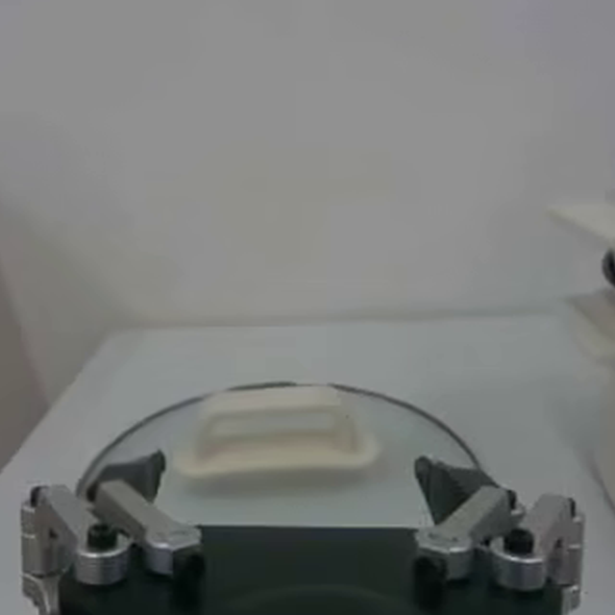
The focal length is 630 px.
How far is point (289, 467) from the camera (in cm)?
41.5
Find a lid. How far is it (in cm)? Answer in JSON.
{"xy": [289, 456], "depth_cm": 41.7}
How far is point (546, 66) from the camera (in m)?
0.619
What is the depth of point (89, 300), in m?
0.745
